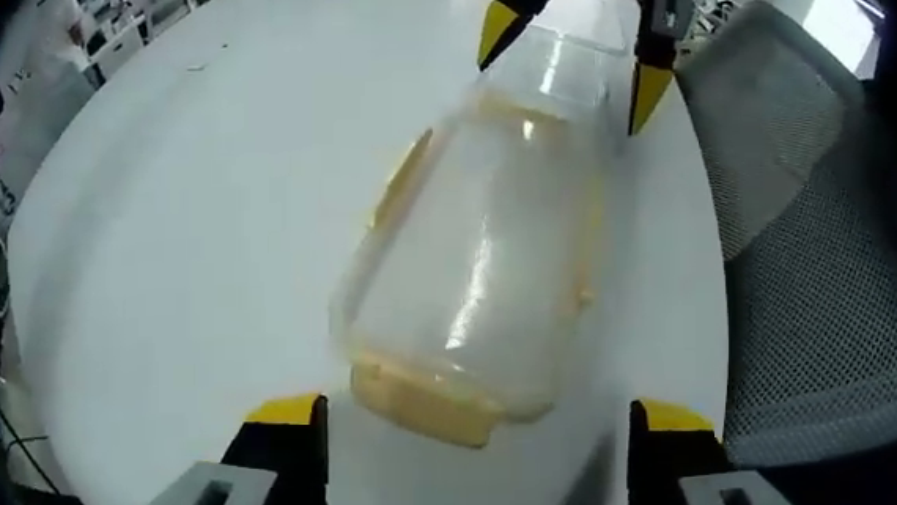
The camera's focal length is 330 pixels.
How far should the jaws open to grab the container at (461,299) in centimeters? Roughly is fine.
12
